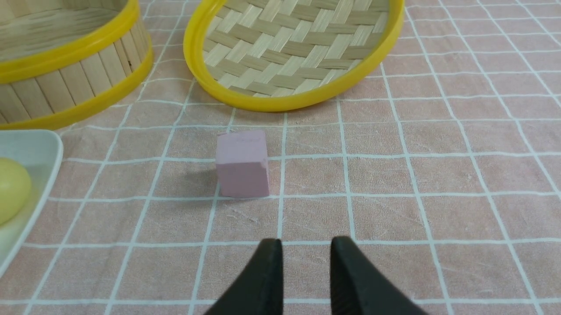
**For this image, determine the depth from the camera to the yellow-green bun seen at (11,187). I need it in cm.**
Around 26.1 cm

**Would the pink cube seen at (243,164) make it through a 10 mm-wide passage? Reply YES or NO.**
NO

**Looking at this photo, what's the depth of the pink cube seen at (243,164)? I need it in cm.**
Around 26.3 cm

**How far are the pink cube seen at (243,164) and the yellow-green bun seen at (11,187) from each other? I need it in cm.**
Around 15.2 cm

